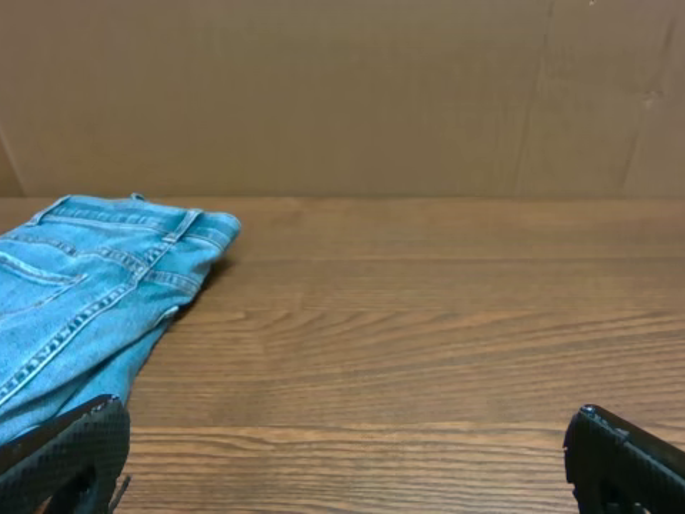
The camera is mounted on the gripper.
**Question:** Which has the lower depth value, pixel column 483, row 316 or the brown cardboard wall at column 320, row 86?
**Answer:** pixel column 483, row 316

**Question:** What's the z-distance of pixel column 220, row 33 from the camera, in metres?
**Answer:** 0.528

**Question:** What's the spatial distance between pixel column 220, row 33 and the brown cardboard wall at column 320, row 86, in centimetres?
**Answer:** 12.6

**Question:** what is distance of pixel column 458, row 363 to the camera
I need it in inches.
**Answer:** 13.7

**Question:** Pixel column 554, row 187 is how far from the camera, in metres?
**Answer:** 0.611

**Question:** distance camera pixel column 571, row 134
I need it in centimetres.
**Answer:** 57.3

